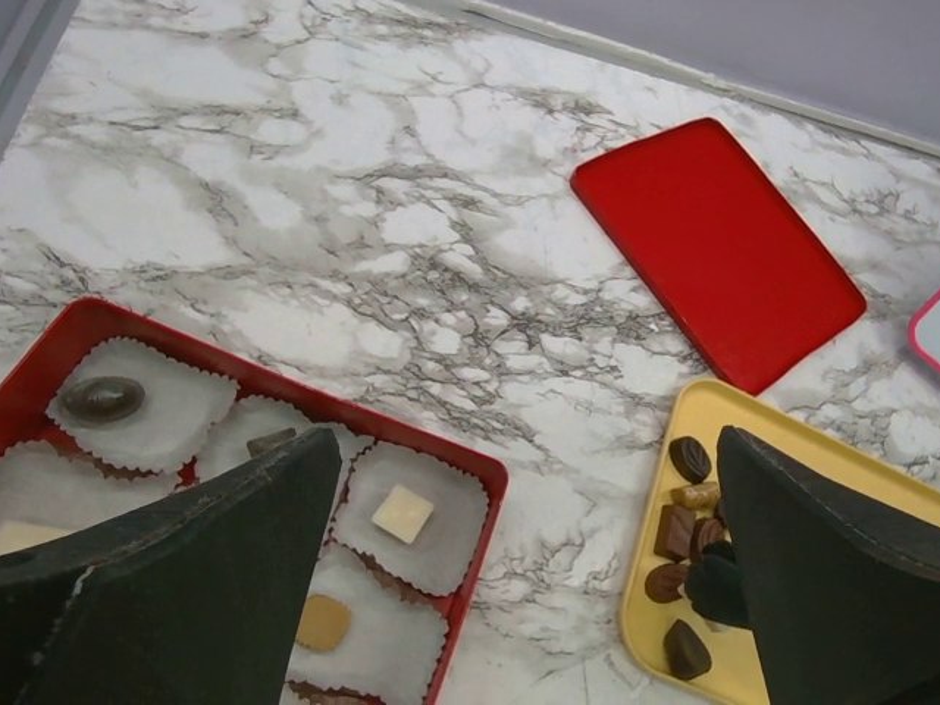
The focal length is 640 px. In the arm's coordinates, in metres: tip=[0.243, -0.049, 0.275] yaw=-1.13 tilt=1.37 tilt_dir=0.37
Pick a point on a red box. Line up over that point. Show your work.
Red box: at (8, 422)
Going straight down, the gripper lands at: (398, 587)
Gap right in the picture ≈ -0.200 m
Gap up in the picture ≈ 0.068 m
Picture right, in the arm's axes = (cos(yaw), sin(yaw)) = (cos(-1.13), sin(-1.13)) = (0.427, -0.904)
Picture up, in the arm's axes = (-sin(yaw), cos(yaw)) = (0.904, 0.427)
Move = gap right · picture right + gap up · picture up = -0.200 · (0.427, -0.904) + 0.068 · (0.904, 0.427) = (-0.024, 0.210) m
New position = tip + move = (0.243, -0.049) + (-0.024, 0.210) = (0.219, 0.161) m
Length of the move = √((-0.024)² + 0.210²) = 0.211 m
Lined up already (within 0.02 m)? 0.211 ≥ 0.02, so no
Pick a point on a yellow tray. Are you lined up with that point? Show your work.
Yellow tray: at (713, 407)
Going straight down, the gripper lands at: (398, 587)
Gap right in the picture ≈ 0.229 m
Gap up in the picture ≈ 0.146 m
Picture right, in the arm's axes = (cos(yaw), sin(yaw)) = (cos(-1.13), sin(-1.13)) = (0.427, -0.904)
Picture up, in the arm's axes = (-sin(yaw), cos(yaw)) = (0.904, 0.427)
Move = gap right · picture right + gap up · picture up = 0.229 · (0.427, -0.904) + 0.146 · (0.904, 0.427) = (0.230, -0.145) m
New position = tip + move = (0.243, -0.049) + (0.230, -0.145) = (0.473, -0.194) m
Length of the move = √(0.230² + (-0.145)²) = 0.272 m
Lined up (within 0.02 m)? 0.272 ≥ 0.02, so no
